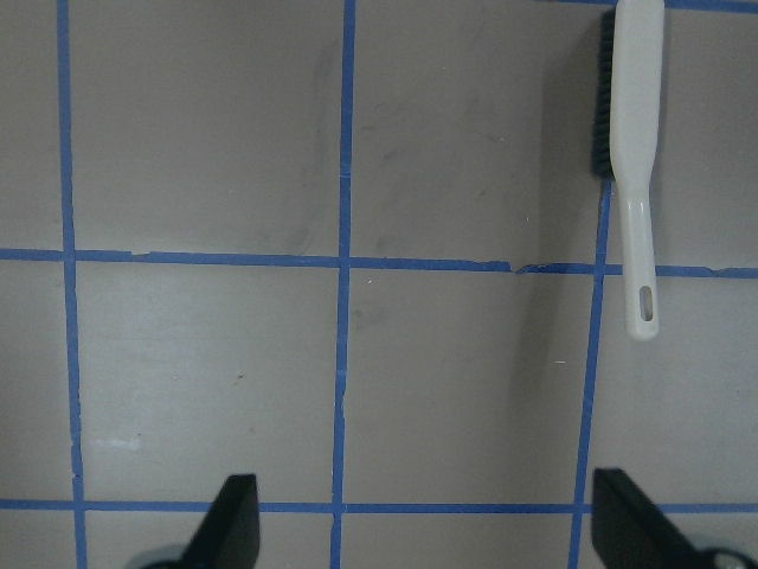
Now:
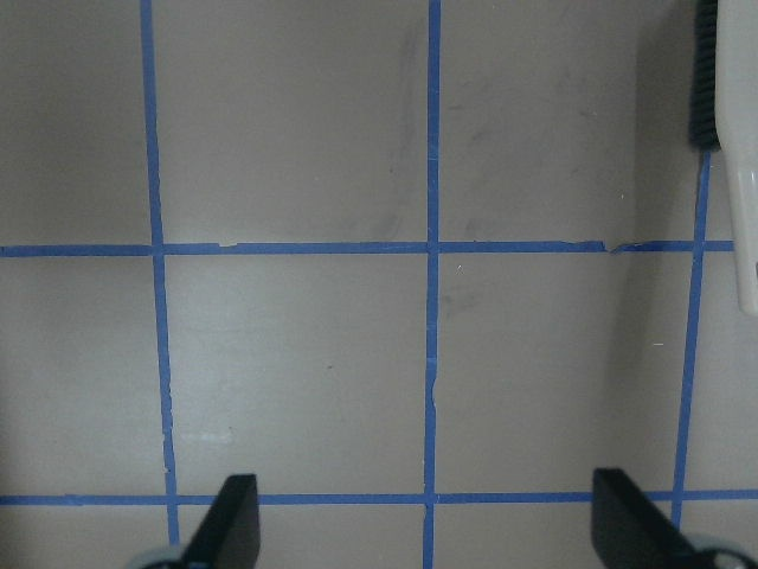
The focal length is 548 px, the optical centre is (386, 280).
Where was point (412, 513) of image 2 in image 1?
[320, 523]
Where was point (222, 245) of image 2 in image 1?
[134, 254]
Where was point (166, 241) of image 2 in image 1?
[77, 247]
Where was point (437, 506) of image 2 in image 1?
[345, 516]
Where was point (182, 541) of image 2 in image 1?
[89, 547]
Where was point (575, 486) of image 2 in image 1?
[479, 497]
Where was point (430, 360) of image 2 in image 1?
[340, 372]
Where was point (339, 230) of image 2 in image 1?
[252, 242]
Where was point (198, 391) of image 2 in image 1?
[107, 398]
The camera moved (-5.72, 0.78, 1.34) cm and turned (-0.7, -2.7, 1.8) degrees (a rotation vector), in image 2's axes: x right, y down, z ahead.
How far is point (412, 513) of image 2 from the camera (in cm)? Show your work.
Match in image 1: (320, 523)
Lens distortion: small
With the camera's turn undone = (320, 523) rotated by (0.7, 2.7, -1.8) degrees = (354, 516)
Disparity in x = 354 - 412 = -58 px
Pixels from centre = 354 - 386 = -32 px
Depth = (focal length · move right - pixels from centre · move ahead) / disparity = (548 · (-5.72) - (-32) · 1.34) / (-58) = (-3134.56 - (-42.88)) / (-58) = -3091.68 / (-58) = 53.3 cm
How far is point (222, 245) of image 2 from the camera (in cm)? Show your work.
Match in image 1: (134, 254)
Lens distortion: small
With the camera's turn undone = (134, 254) rotated by (0.7, 2.7, -1.8) degrees = (164, 255)
Disparity in x = 164 - 222 = -58 px
Pixels from centre = 164 - 386 = -222 px
Depth = (focal length · move right - pixels from centre · move ahead) / disparity = (548 · (-5.72) - (-222) · 1.34) / (-58) = (-3134.56 - (-297.48)) / (-58) = -2837.08 / (-58) = 48.9 cm
